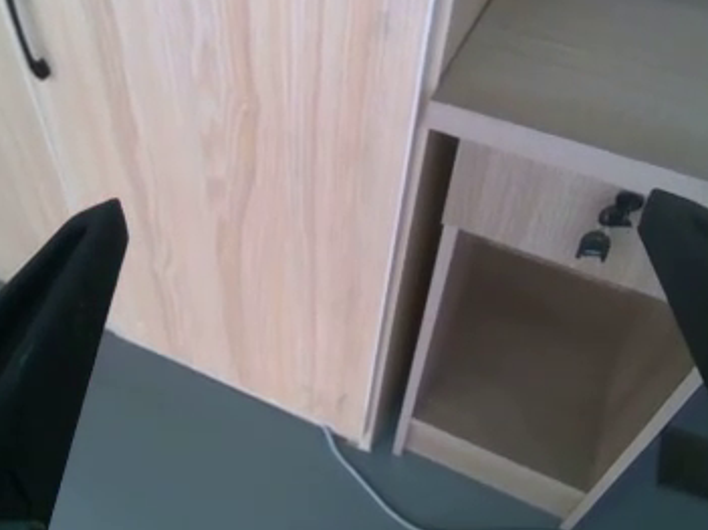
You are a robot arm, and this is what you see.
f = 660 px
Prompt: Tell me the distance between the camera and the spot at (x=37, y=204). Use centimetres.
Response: 87.6 cm

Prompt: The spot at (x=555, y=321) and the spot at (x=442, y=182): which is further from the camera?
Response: The spot at (x=555, y=321)

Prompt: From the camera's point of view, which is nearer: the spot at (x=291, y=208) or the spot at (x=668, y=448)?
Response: The spot at (x=291, y=208)

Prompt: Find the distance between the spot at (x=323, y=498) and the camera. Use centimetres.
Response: 101.2 cm

